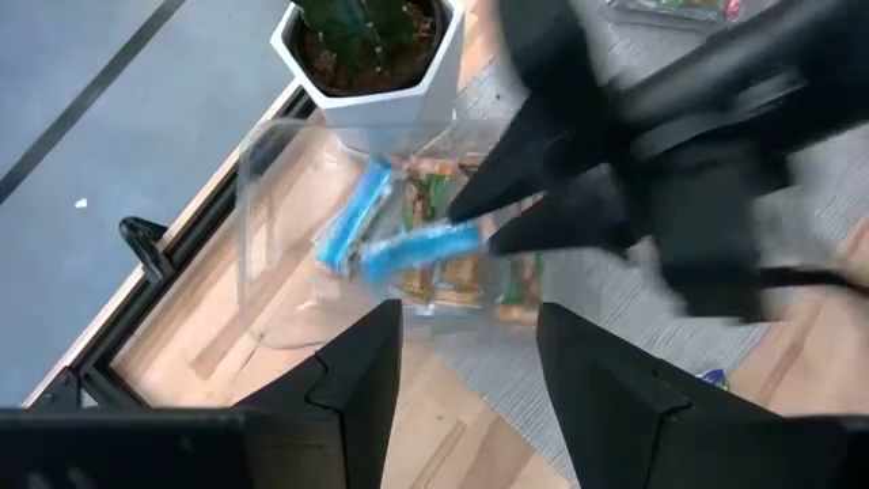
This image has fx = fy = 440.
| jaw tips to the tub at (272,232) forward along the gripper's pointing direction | 34.1 centimeters |
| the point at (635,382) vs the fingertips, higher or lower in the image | lower |
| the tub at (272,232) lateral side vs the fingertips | left |
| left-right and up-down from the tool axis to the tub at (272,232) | left 18.5 centimeters, down 8.6 centimeters |
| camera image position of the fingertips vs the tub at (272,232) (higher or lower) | lower |
